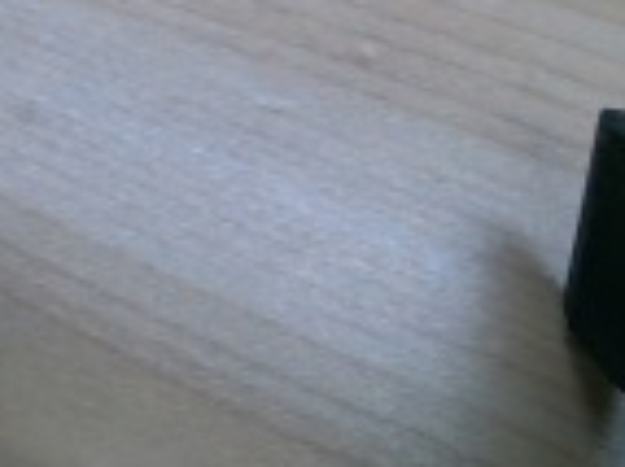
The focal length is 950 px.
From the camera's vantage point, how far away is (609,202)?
92 mm

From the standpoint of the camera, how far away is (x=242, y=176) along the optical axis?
109 mm

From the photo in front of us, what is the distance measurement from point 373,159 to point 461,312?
0.020 m

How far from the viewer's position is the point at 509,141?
4.63 inches

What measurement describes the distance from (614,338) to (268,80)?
4.6 cm

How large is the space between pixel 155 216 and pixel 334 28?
0.111 ft

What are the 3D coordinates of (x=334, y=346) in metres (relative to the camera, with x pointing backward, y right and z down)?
(-0.105, 0.002, 0.012)

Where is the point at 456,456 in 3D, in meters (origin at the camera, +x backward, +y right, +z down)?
(-0.103, 0.014, 0.022)

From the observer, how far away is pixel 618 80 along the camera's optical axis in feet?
0.405

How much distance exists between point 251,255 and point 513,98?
0.038 meters

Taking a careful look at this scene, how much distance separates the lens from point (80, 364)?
0.098 metres

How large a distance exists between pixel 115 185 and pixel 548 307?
49mm

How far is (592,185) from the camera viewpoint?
9.4 cm

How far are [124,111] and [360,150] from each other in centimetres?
2.8

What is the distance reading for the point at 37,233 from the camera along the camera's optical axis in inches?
4.02

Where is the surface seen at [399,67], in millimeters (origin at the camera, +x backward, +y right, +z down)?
(-118, 10, -20)

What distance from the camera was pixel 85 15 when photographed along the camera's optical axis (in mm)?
113

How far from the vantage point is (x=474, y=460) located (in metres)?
0.104
